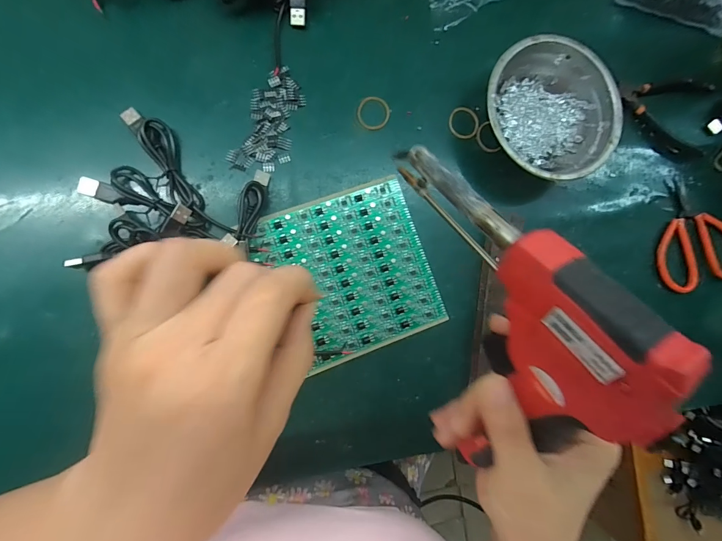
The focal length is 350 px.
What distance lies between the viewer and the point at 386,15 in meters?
0.327

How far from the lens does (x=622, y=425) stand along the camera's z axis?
0.459 feet

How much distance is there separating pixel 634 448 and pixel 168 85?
3.053 feet

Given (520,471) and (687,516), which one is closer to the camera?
(520,471)

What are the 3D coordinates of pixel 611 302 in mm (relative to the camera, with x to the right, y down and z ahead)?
(98, 13, 139)

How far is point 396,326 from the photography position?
1.041 feet

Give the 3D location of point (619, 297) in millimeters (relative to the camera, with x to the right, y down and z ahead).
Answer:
(103, 11, 140)

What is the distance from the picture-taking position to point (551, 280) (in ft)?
0.487

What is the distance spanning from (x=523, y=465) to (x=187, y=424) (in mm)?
159

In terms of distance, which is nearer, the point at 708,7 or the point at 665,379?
the point at 665,379

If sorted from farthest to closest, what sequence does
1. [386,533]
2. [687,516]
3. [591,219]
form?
1. [687,516]
2. [591,219]
3. [386,533]

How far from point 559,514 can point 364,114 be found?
1.049 feet

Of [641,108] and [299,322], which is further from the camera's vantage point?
[641,108]

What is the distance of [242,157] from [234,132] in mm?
24

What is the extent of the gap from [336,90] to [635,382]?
0.308 metres

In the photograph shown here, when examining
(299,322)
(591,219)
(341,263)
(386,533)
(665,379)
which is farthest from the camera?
(591,219)

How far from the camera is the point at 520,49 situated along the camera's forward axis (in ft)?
1.004

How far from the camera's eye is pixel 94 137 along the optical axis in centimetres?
28.4

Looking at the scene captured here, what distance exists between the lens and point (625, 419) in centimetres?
13.8

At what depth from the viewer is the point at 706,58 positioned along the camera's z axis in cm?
38.1

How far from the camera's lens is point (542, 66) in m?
0.332

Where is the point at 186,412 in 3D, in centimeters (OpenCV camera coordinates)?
(-5.6, 4.6, 11.4)

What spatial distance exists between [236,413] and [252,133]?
0.258 metres
